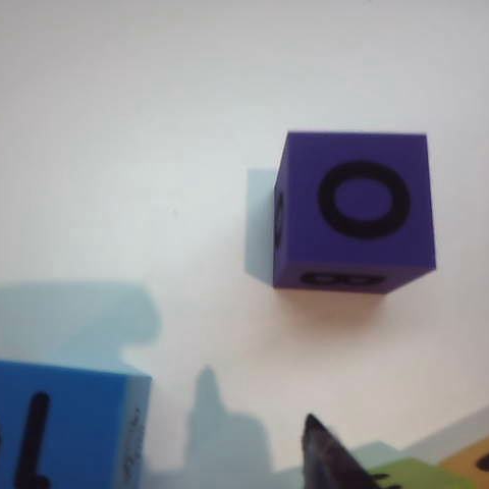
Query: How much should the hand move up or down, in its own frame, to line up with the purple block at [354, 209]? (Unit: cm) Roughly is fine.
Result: 1 up
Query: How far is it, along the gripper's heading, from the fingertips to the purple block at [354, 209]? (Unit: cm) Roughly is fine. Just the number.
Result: 9
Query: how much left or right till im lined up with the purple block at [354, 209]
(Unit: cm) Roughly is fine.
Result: 7 right
